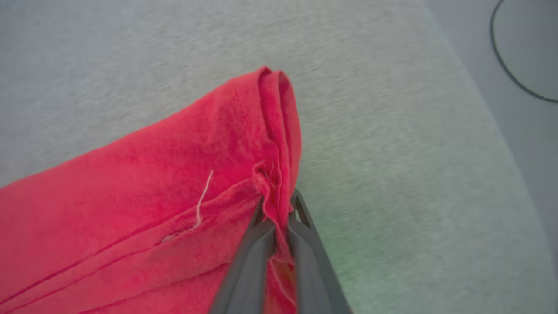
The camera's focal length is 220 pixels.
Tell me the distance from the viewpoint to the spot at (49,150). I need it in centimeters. 15.2 cm
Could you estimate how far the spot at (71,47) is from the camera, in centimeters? 17.7 cm
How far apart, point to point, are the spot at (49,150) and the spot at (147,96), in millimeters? 84 mm
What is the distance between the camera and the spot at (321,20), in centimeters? 18.0 cm
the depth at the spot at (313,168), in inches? 5.9 in
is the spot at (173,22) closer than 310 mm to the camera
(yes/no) Yes
